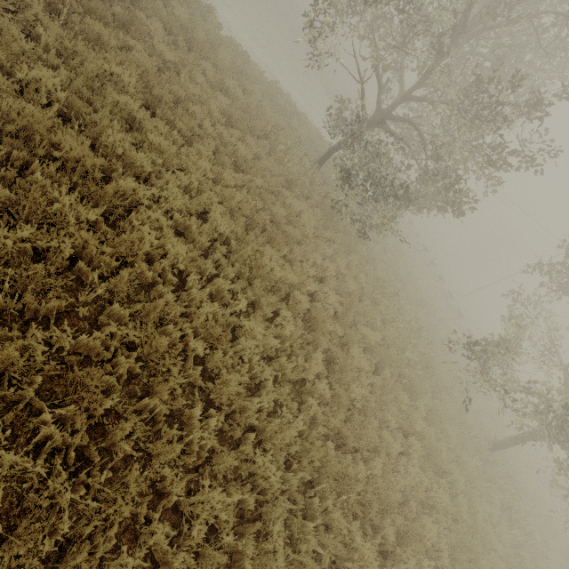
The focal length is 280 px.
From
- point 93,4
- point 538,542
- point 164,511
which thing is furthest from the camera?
point 538,542

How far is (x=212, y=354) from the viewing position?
185 inches

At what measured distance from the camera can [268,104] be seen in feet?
47.3

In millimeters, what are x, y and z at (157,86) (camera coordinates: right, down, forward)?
(-3107, -4851, 6977)

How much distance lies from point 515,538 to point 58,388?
47.8ft

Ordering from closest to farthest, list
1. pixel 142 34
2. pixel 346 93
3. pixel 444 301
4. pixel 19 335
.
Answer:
pixel 19 335, pixel 142 34, pixel 444 301, pixel 346 93

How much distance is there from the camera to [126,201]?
4.69 m

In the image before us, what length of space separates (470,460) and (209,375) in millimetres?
10569

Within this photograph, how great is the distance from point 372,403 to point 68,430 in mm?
6831

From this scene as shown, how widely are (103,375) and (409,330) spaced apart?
12163mm

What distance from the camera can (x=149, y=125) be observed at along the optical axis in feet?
20.4

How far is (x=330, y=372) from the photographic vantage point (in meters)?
7.42

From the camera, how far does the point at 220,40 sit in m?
12.6

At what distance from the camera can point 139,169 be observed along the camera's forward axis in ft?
17.5

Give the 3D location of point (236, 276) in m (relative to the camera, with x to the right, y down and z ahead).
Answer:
(-1.08, -0.19, 6.44)

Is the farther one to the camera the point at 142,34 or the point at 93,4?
the point at 142,34

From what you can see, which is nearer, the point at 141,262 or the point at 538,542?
the point at 141,262

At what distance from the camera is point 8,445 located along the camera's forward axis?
267 centimetres

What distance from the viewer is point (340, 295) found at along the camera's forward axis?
1012 centimetres

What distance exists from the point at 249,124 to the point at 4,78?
314 inches

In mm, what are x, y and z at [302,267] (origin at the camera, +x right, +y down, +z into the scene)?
(586, -557, 9141)

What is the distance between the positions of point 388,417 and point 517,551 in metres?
8.13

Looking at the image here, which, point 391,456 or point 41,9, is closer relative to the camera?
point 41,9
